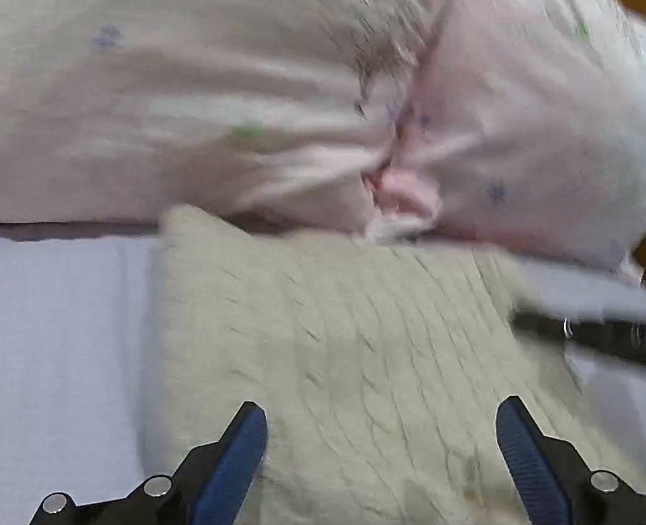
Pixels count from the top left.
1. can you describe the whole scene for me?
a cream cable-knit piece of fabric is lying on a pale bluish-lilac sheet, with bunched-up pale pink patterned bedding behind it. two black gripper fingers with blue pads poke in at the bottom, and a blurry dark rod-like thing comes in from the right.
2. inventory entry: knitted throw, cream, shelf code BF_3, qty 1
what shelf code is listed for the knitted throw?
it's BF_3
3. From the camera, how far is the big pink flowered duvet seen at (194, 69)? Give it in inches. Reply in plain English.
The distance between the lens and the big pink flowered duvet seen at (194, 69) is 7.7 inches.
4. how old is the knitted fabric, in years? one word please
unknown
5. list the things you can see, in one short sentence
there's a cream knitted fabric, a pale lilac sheet, pink patterned bedding, a dark rod-like object and two gripper fingers.
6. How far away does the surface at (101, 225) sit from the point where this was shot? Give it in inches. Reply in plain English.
The distance between the lens and the surface at (101, 225) is 8.9 inches.
